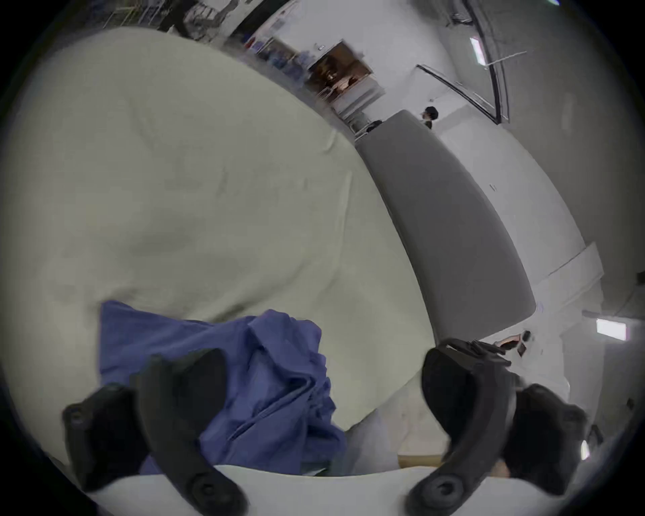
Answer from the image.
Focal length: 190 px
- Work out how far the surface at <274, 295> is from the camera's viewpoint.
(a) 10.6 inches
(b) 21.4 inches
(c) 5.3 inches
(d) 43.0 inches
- a
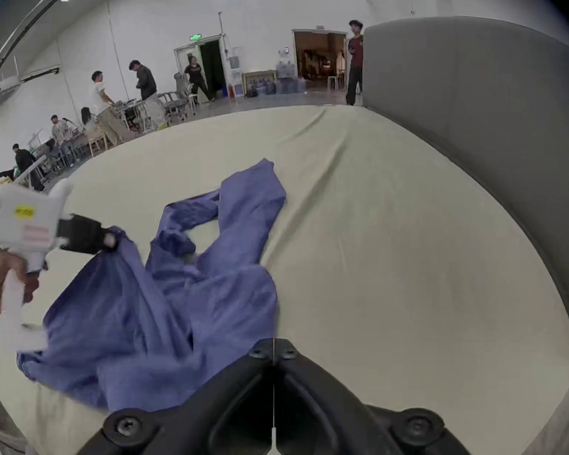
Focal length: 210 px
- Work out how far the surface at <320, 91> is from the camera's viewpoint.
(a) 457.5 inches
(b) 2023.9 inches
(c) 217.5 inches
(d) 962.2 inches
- c
